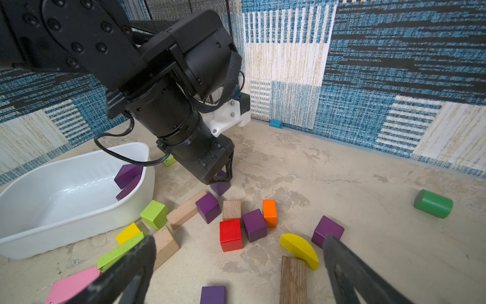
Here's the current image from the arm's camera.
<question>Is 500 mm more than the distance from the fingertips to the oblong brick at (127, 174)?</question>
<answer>Yep</answer>
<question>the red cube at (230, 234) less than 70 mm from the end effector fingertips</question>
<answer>Nope</answer>
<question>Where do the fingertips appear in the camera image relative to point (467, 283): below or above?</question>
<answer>Above</answer>
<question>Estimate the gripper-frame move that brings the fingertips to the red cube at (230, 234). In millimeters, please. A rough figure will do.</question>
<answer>left 15, down 119 and forward 105</answer>
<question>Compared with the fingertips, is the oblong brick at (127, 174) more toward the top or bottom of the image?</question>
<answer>Top</answer>
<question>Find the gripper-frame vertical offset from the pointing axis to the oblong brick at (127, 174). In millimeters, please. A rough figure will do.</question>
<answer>down 111</answer>
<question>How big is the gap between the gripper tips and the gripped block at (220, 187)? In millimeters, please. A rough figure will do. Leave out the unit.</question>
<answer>233</answer>
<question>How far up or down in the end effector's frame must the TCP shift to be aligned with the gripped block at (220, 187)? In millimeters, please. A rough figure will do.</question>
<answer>down 116</answer>
